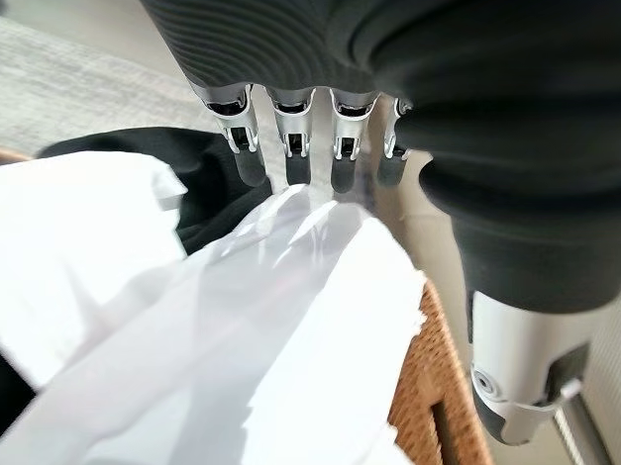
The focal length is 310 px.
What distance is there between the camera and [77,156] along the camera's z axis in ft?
0.458

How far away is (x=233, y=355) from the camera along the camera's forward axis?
116 millimetres

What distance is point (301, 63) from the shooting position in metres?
0.076

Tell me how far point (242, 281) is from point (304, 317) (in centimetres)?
3.4

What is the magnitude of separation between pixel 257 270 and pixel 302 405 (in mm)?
61

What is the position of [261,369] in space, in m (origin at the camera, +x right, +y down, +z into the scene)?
(-0.018, 0.052, 0.114)

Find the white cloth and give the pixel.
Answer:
(277, 331)

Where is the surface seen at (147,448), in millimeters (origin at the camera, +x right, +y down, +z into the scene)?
(-53, 70, 97)

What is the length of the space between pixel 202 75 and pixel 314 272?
0.087 metres

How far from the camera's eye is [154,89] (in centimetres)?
79.5

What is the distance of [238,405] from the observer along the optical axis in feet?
0.345

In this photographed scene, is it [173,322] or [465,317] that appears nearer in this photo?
[173,322]

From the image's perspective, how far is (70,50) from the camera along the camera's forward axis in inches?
30.84

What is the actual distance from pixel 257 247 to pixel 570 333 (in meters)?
0.122

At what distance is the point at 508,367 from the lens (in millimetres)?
68

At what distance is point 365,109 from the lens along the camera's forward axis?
137 mm

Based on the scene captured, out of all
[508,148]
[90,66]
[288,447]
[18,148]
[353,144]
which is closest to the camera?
[508,148]

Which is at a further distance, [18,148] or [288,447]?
[18,148]
